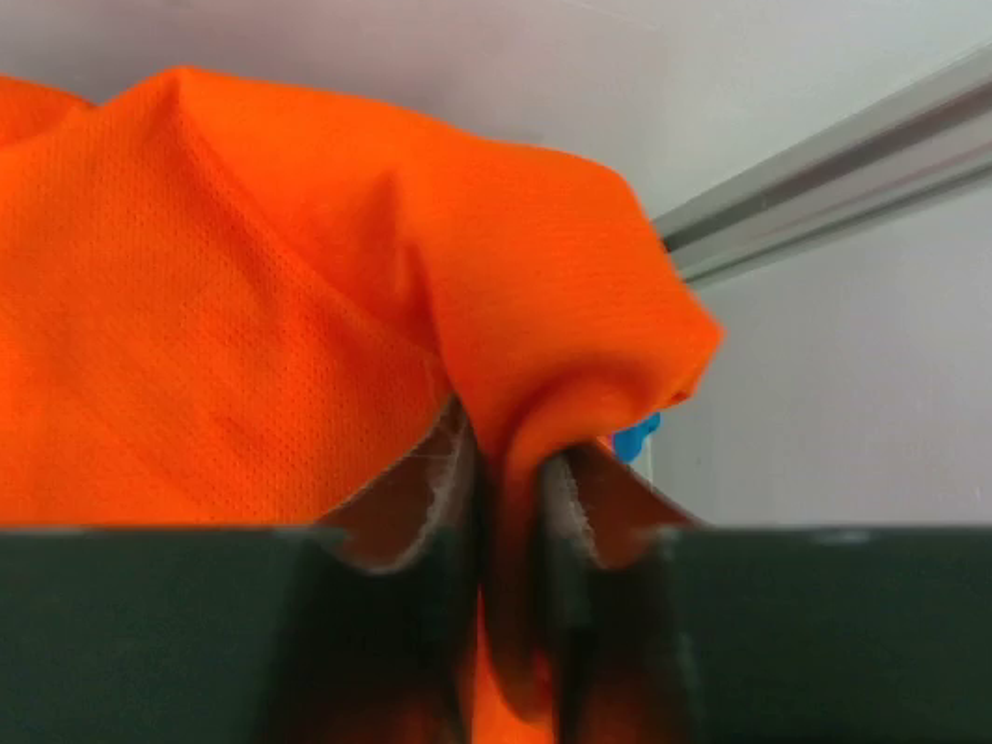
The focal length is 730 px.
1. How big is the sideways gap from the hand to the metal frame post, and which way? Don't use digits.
Five inches to the right
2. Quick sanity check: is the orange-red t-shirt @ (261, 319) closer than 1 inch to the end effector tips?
No
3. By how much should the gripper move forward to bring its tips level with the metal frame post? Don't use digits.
Four inches
